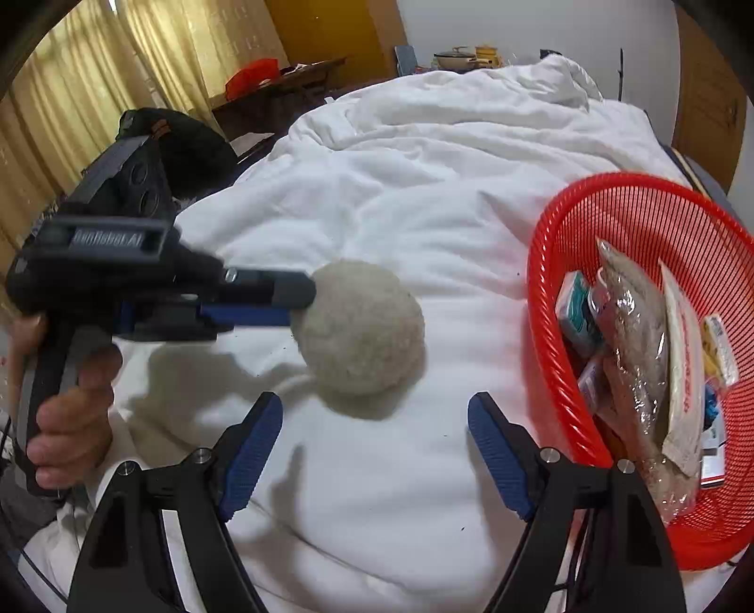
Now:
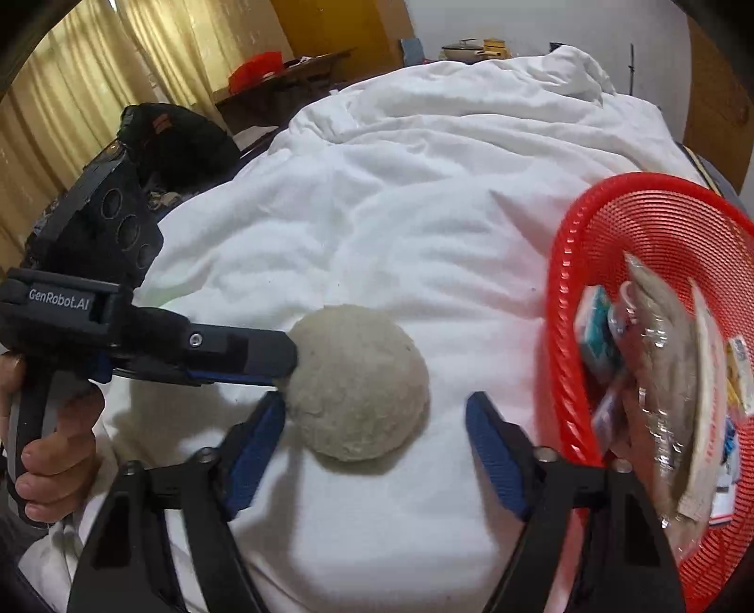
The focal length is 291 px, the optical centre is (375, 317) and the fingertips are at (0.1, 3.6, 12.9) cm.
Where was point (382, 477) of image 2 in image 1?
[381, 422]
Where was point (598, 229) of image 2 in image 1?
[576, 222]
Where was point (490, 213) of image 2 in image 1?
[481, 211]
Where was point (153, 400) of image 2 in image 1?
[172, 376]
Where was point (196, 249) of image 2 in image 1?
[210, 246]
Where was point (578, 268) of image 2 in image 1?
[556, 255]
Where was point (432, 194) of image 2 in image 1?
[429, 196]
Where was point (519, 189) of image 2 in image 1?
[507, 190]
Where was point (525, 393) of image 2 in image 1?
[513, 359]
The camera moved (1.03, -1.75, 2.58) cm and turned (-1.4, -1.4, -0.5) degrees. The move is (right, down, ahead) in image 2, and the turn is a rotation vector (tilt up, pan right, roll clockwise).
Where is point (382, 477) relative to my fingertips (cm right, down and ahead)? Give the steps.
Same point in image 1: (381, 422)
Lens distortion: too large to triangulate
Depth by eye ≈ 11.1 cm
Right of the camera ≈ 0.3 cm
Down from the camera ≈ 6.9 cm
From the fingertips = (right, down, depth) − fingertips = (0.3, 6.9, 11.1) − (0.1, 3.6, 12.9) = (0.2, 3.3, -1.8) cm
Between the fingers? no
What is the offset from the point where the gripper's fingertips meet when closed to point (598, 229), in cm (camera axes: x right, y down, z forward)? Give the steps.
Same point in image 1: (576, 222)
Lens distortion: too large to triangulate
Depth by eye ≈ 15.0 cm
Right of the camera ≈ 15.4 cm
Down from the camera ≈ -6.0 cm
From the fingertips = (right, down, depth) − fingertips = (15.4, -6.0, 15.0) − (0.1, 3.6, 12.9) = (15.3, -9.6, 2.1) cm
Between the fingers? no
